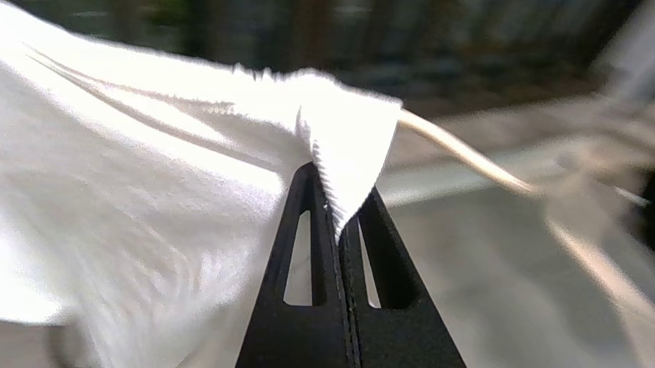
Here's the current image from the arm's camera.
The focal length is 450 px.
Seen from the camera, the spot at (530,14) lies at a depth of 904 mm.
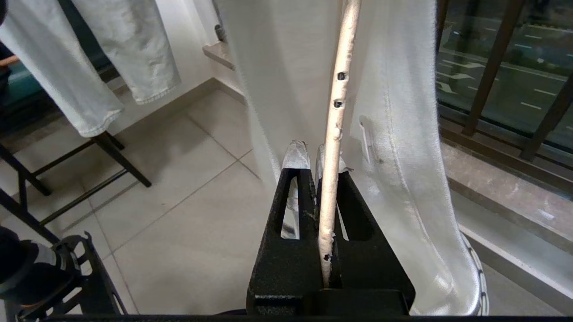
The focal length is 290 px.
Seen from the camera, the spot at (510,120) lies at a depth of 654 mm.
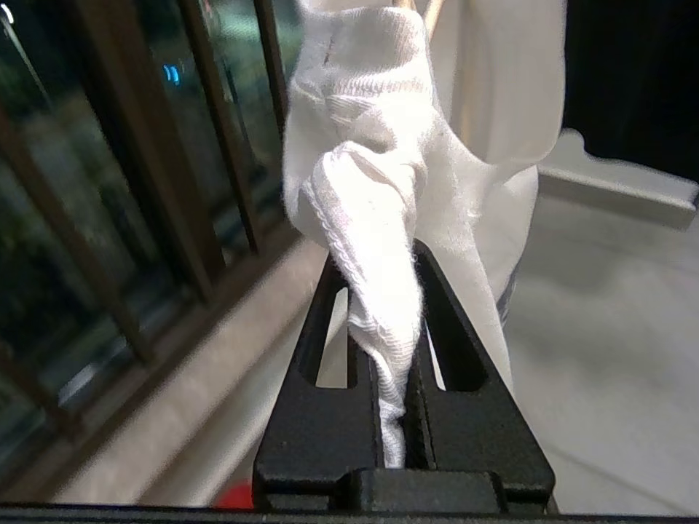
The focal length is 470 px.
Seen from the camera, the spot at (241,295) lies at a depth of 788 mm.
